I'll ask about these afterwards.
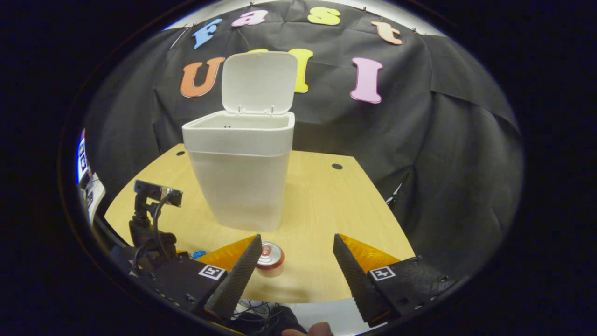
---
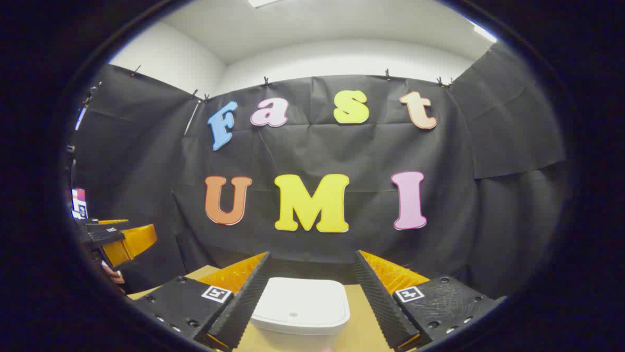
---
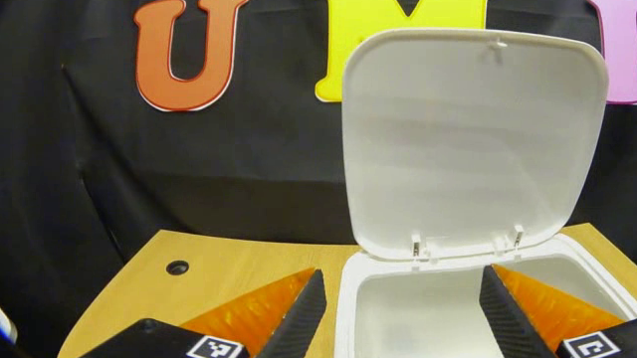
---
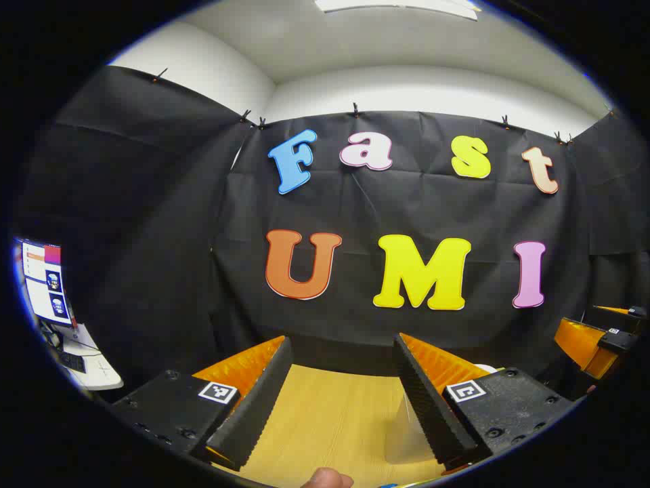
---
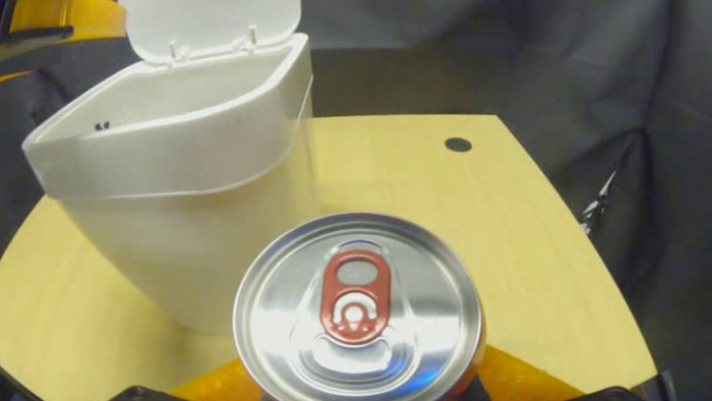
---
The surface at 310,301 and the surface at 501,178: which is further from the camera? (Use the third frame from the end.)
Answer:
Probably the surface at 501,178.
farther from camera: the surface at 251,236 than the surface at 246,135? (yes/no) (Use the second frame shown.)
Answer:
no
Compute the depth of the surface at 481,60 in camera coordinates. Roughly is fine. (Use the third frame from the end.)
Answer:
Its depth is about 0.14m.
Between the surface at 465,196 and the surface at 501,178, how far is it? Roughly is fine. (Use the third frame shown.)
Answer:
Around 0.03m, point to point.
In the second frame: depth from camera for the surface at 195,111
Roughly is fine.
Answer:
Its depth is about 0.92m.
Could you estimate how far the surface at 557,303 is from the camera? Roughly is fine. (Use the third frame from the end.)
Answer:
I'd estimate 0.09m.
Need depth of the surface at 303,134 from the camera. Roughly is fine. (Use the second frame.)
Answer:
The surface at 303,134 sits about 0.84m away.
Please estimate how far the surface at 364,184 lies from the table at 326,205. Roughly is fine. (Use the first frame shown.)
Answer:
Somewhere around 0.24m.
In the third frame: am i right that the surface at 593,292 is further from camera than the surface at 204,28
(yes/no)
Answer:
no
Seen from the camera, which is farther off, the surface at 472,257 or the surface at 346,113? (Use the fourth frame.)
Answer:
The surface at 346,113 is farther.
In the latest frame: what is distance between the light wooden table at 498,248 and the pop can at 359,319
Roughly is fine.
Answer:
Around 0.37m, point to point.
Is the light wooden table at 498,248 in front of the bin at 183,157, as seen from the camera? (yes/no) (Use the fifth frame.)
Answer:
no
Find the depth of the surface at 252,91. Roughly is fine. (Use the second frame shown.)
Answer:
The depth is 0.96m.
